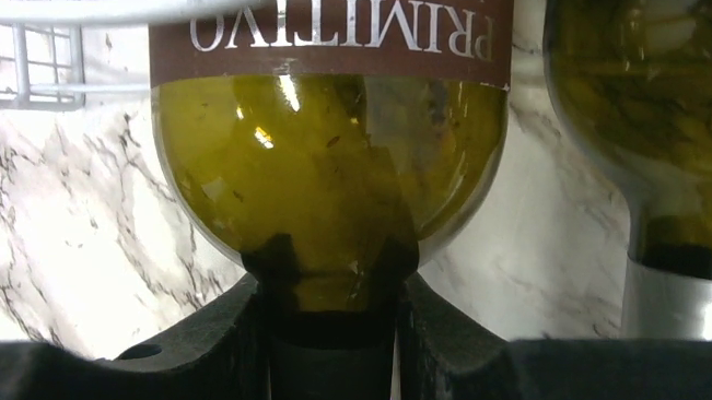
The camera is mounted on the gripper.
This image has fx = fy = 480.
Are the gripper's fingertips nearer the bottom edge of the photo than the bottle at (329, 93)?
Yes.
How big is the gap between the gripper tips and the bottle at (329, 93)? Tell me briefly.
Straight-line range from the fingertips to the bottle at (329, 93): 7.8 cm.
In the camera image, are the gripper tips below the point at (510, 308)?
No.
